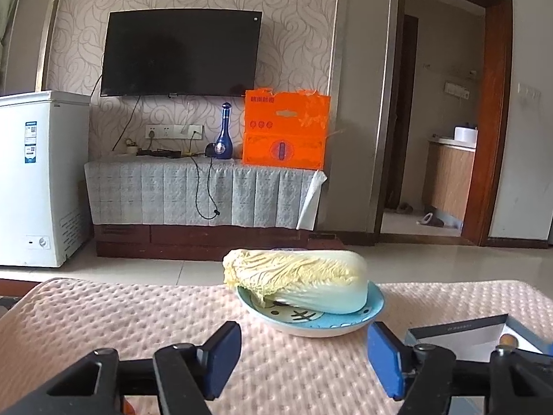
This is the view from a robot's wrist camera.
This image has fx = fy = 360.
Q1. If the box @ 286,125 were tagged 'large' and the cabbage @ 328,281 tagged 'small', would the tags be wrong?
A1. No

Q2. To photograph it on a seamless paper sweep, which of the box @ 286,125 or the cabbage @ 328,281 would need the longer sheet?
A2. The box

